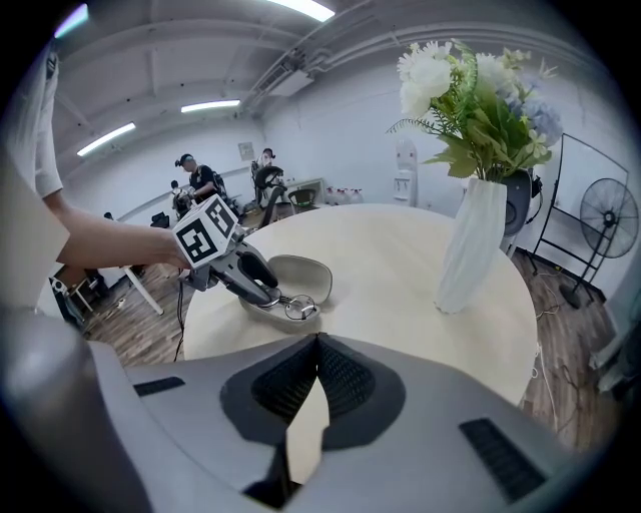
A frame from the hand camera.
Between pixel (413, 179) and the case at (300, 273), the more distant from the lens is pixel (413, 179).
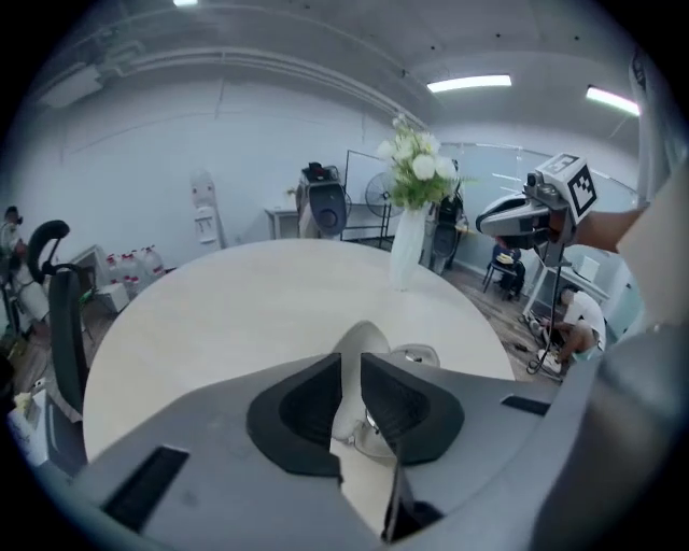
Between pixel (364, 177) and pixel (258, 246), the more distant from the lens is pixel (364, 177).
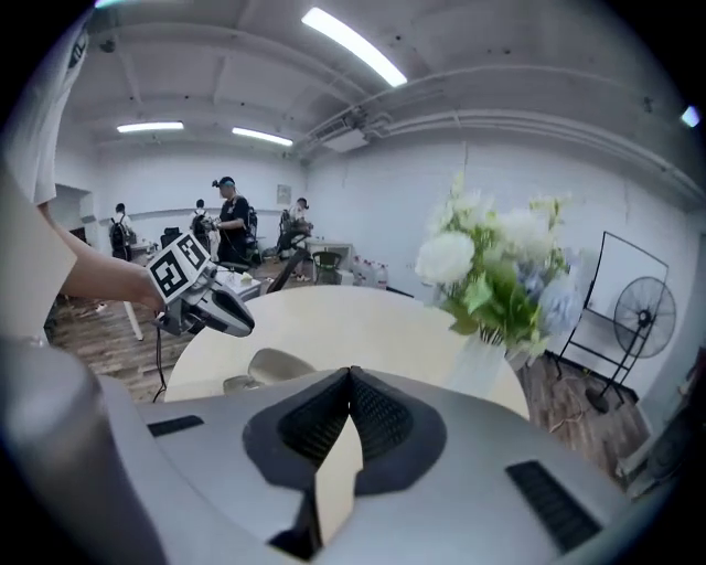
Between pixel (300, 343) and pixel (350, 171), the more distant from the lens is pixel (350, 171).
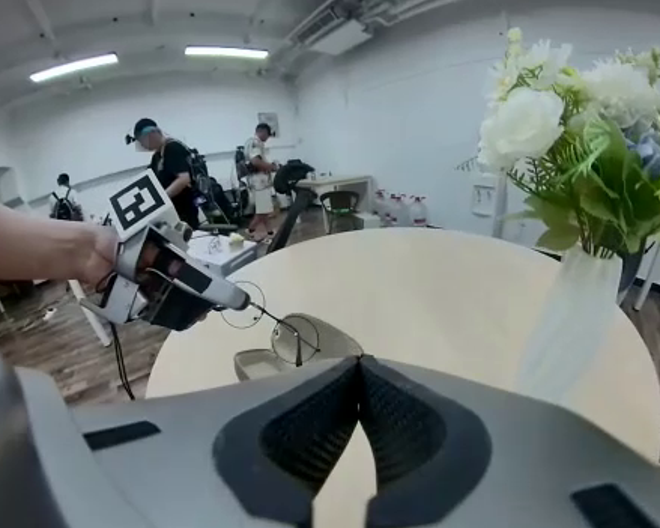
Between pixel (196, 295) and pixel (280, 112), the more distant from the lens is pixel (280, 112).
